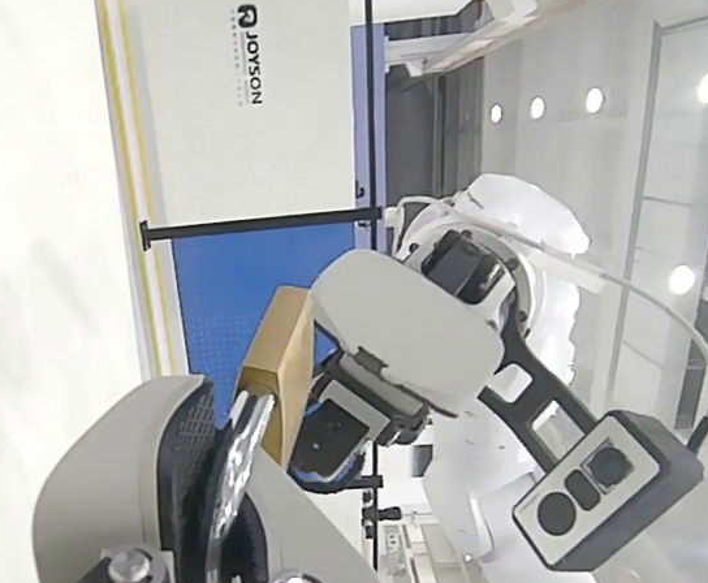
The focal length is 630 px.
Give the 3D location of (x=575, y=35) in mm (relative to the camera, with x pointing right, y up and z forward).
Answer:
(3296, 3790, 11210)

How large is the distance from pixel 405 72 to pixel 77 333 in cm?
1200.4

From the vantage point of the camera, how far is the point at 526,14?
36.864ft

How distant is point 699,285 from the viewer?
939.8cm

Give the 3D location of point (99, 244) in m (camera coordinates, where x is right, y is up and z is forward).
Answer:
(-0.230, 0.048, 0.565)

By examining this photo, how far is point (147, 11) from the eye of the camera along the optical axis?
3.024 meters

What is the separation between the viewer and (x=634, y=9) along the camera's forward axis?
406.82 inches

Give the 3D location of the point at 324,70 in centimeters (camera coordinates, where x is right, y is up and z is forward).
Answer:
(-14.9, 98.6, 315.0)

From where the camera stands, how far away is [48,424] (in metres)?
0.415

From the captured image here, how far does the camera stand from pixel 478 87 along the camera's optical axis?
12097 mm

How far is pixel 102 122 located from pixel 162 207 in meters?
2.789

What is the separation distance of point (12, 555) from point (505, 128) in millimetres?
12502

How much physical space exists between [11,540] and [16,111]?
0.276 metres

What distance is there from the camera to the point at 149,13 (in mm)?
3027

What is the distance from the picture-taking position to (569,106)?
1119.2 centimetres

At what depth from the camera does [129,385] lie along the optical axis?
2.110 ft

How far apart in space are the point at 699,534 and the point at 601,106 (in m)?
6.260
